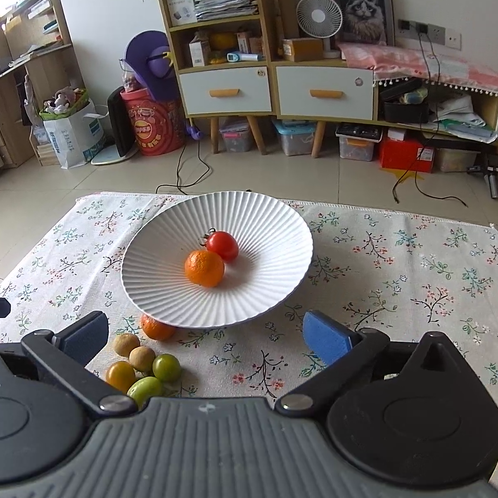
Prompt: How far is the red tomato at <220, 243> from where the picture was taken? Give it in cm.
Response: 34.2cm.

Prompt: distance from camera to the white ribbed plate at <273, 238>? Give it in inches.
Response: 13.7in.

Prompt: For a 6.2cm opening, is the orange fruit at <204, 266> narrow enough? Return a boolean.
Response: True

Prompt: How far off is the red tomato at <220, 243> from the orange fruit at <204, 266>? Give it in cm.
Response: 4.1cm.

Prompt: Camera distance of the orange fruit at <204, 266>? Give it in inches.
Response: 12.3in.

